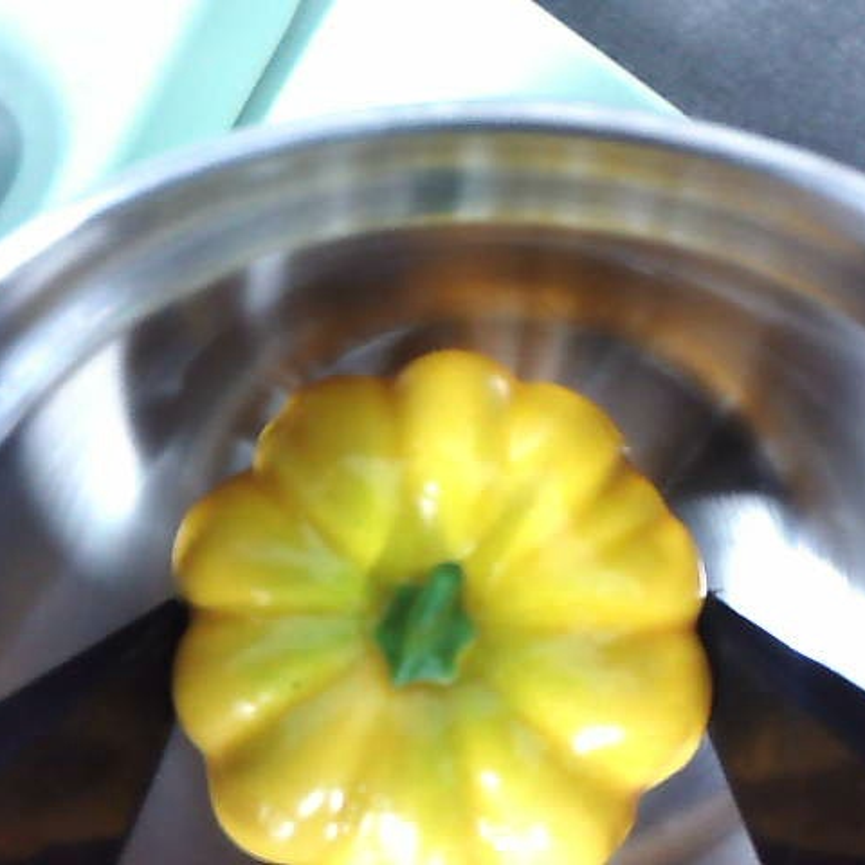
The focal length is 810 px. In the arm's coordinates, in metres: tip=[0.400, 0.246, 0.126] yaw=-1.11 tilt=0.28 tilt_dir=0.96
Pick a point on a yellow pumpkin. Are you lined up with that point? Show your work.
Yellow pumpkin: pixel (442, 597)
Spot straight below the gripper: (444, 624)
Error right in the picture ≈ 0.002 m
Error up in the picture ≈ 0.011 m
Picture right, in the arm's axes = (cos(yaw), sin(yaw)) = (cos(-1.11), sin(-1.11)) = (0.445, -0.896)
Picture up, in the arm's axes = (-sin(yaw), cos(yaw)) = (0.896, 0.445)
Move = error right · picture right + error up · picture up = 0.002 · (0.445, -0.896) + 0.011 · (0.896, 0.445) = (0.011, 0.003) m
New position = tip + move = (0.400, 0.246) + (0.011, 0.003) = (0.411, 0.249) m
Length of the move = √(0.011² + 0.003²) = 0.011 m
Lined up (within 0.02 m)? 0.011 < 0.02, so yes
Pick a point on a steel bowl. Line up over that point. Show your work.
Steel bowl: pixel (442, 172)
Spot straight below the gripper: (444, 624)
Error right in the picture ≈ -0.002 m
Error up in the picture ≈ 0.067 m
Picture right, in the arm's axes = (cos(yaw), sin(yaw)) = (cos(-1.11), sin(-1.11)) = (0.445, -0.896)
Picture up, in the arm's axes = (-sin(yaw), cos(yaw)) = (0.896, 0.445)
Move = error right · picture right + error up · picture up = -0.002 · (0.445, -0.896) + 0.067 · (0.896, 0.445) = (0.059, 0.032) m
New position = tip + move = (0.400, 0.246) + (0.059, 0.032) = (0.459, 0.278) m
Length of the move = √(0.059² + 0.032²) = 0.067 m
Lined up before the move (within 0.02 m)? 0.067 ≥ 0.02, so no
